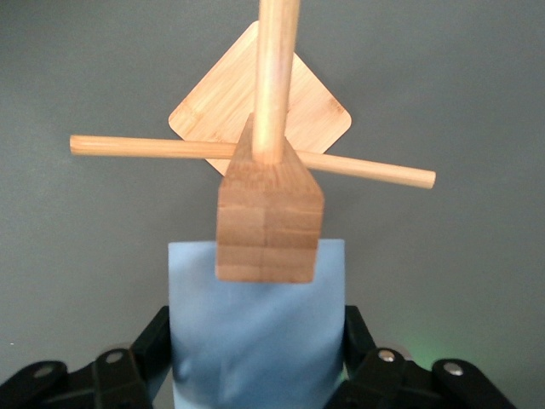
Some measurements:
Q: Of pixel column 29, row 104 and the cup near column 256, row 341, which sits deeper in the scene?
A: pixel column 29, row 104
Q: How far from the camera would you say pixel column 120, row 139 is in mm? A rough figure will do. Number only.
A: 164
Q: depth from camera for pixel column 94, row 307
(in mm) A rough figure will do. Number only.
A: 469
